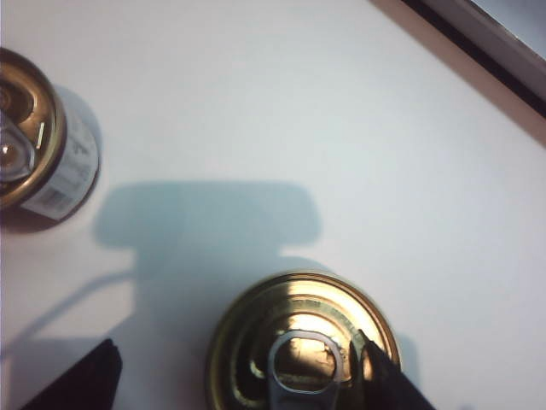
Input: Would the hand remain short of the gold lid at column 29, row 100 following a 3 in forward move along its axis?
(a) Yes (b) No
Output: (b)
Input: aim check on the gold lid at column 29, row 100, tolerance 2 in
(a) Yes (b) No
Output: (b)
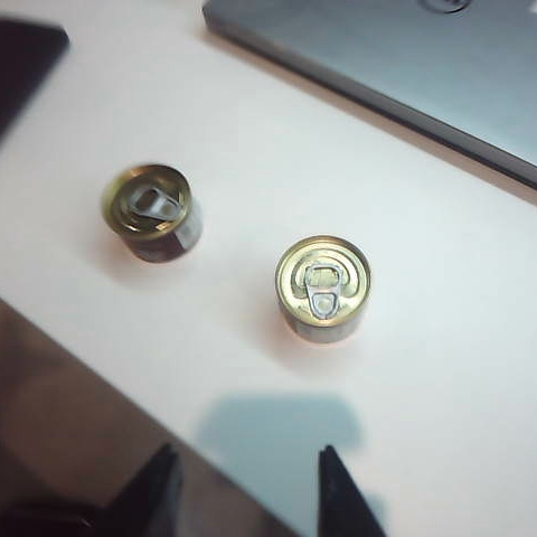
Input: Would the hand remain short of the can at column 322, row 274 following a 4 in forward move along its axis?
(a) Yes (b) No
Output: (a)
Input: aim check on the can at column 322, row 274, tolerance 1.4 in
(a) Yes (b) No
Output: (b)
